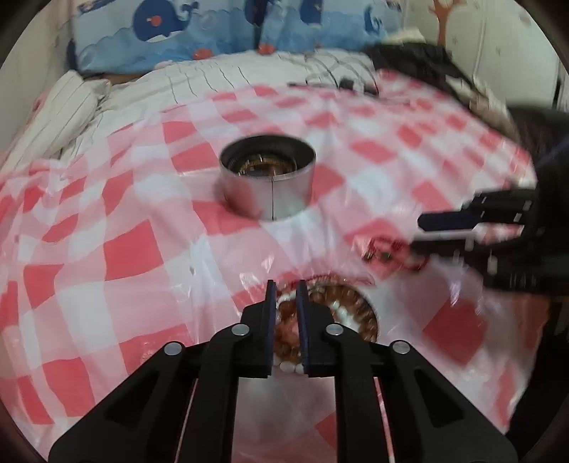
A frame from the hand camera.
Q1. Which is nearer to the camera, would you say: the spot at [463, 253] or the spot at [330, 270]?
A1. Looks like the spot at [463, 253].

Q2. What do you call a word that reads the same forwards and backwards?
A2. A palindrome

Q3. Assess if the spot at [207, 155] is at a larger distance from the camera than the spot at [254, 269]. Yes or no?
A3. Yes

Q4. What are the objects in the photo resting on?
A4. They are on a surface covered with a red and white checked cloth.

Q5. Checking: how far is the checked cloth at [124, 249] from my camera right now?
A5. About 15.8 cm from the camera.

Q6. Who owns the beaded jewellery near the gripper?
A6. I can't tell from the photo who owns it.

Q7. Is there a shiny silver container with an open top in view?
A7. Yes, a round silver container with an open top is standing on the cloth.

